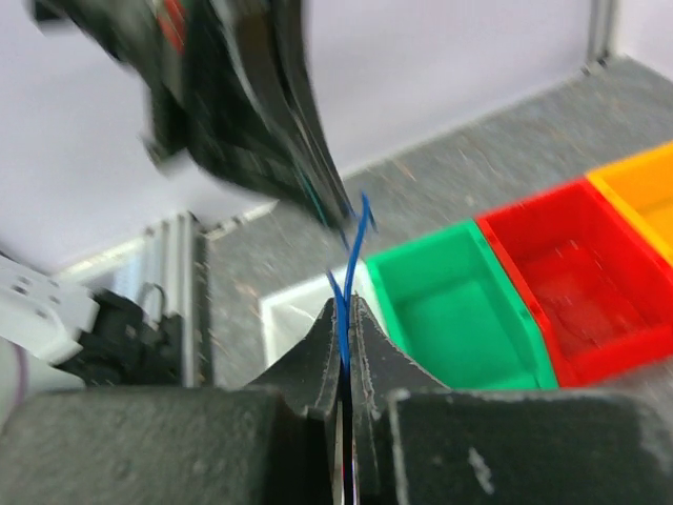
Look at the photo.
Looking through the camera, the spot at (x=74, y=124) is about 0.636 m away.
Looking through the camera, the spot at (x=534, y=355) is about 0.375 m away.
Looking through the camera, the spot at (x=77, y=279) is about 0.757 m away.
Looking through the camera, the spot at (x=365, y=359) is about 0.093 m away.
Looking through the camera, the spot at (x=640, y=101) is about 0.601 m away.
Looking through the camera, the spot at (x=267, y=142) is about 0.223 m away.
